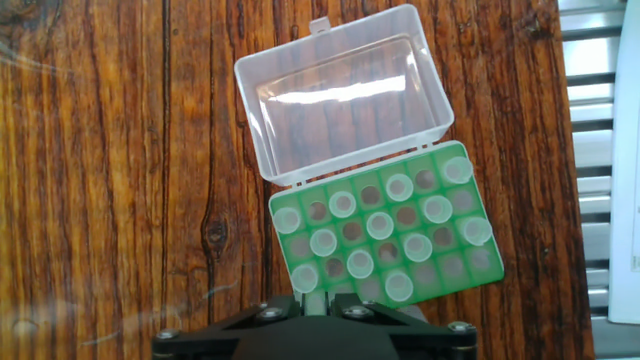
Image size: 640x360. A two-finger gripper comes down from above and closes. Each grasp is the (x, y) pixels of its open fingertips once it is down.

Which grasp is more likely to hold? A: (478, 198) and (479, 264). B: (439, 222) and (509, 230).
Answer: A

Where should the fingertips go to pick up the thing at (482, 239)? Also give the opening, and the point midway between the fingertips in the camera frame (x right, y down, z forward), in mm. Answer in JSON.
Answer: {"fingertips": [[474, 186], [477, 276]], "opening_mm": 51, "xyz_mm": [87, 32, 258]}

